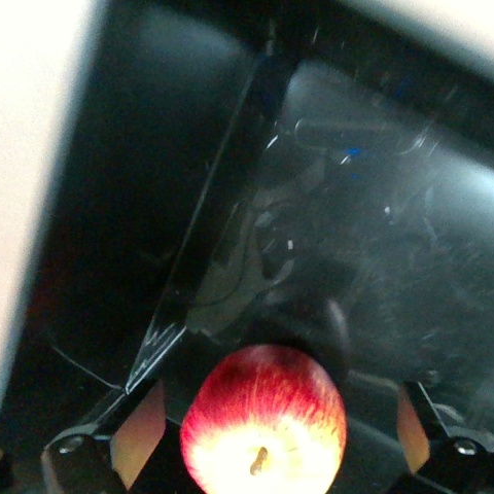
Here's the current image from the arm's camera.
### Which direction along each gripper axis, and how far, to get the fingertips on the apple at (265, 422)?
Left by 0.6 centimeters, down by 0.5 centimeters, back by 0.7 centimeters

